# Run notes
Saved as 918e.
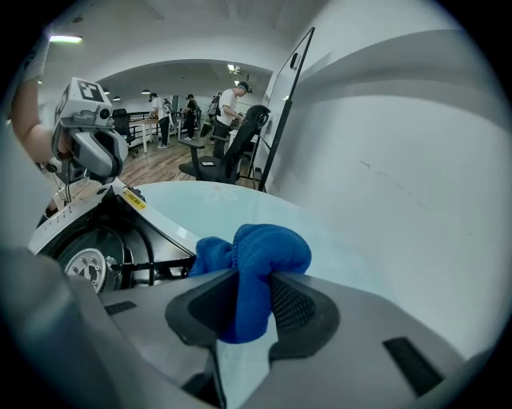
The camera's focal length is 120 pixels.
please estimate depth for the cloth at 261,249 10.3 cm
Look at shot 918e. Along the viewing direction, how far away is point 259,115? 87.0 cm
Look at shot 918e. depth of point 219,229 25.4 cm
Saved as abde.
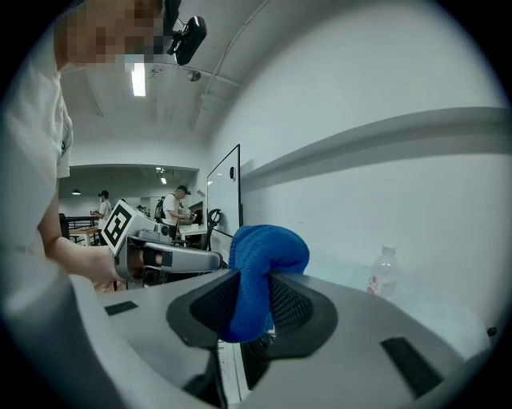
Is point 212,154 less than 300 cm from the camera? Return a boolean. true
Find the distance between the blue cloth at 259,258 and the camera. 10.2 cm
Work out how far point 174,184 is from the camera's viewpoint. 426.3 cm
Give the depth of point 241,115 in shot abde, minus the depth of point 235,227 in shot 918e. 106.9 cm
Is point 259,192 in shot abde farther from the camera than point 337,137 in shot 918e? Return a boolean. true
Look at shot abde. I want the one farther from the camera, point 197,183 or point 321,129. point 197,183
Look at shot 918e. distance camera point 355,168 44.2 cm
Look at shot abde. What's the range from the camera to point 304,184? 86.7 cm
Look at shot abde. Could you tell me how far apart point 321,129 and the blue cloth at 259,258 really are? 78.2 cm
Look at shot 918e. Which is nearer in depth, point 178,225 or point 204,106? point 178,225
